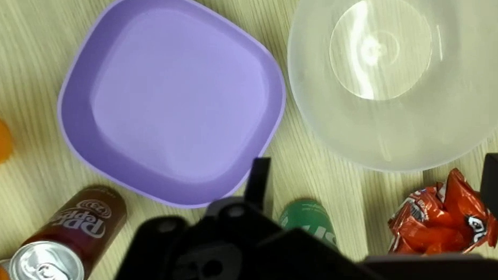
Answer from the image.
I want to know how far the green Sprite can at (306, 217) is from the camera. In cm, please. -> Roughly 38 cm from the viewpoint.
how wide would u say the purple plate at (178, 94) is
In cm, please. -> Somewhere near 18 cm.
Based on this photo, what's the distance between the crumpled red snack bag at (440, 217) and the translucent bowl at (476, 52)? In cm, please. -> approx 17 cm
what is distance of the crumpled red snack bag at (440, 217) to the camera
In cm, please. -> 41 cm, roughly.
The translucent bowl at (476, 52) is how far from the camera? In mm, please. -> The translucent bowl at (476, 52) sits about 380 mm away.
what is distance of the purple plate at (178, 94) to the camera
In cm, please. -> The depth is 38 cm.
